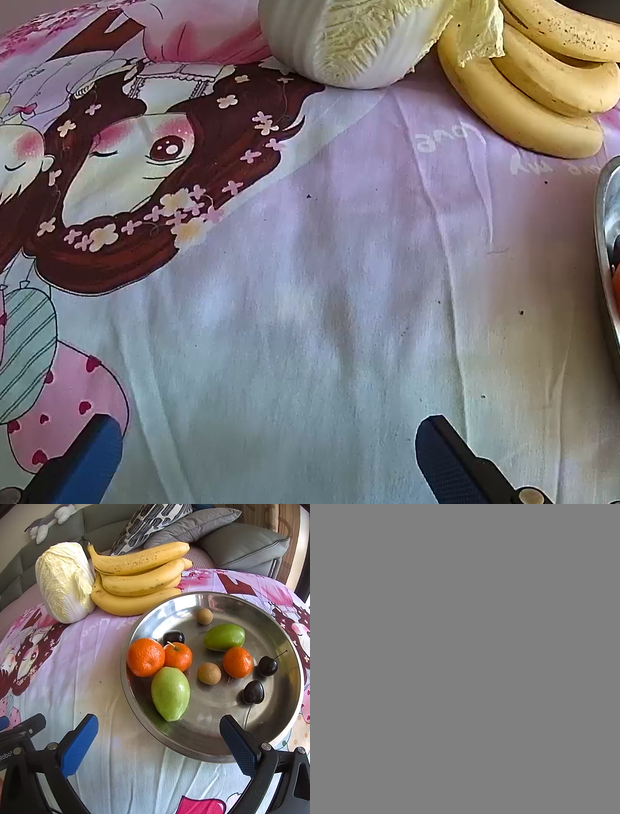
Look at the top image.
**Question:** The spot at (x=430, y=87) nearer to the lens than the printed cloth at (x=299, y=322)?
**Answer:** Nope

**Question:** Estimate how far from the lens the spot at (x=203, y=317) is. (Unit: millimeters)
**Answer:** Roughly 156 mm.

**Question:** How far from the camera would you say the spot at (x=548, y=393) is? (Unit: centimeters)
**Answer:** It's roughly 14.7 cm from the lens.

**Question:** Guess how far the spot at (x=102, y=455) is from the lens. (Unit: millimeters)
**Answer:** Close to 82 mm.

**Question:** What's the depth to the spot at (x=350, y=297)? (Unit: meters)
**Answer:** About 0.165 m.

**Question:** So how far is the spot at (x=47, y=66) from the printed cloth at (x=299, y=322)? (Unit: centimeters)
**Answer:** Around 31.7 cm.

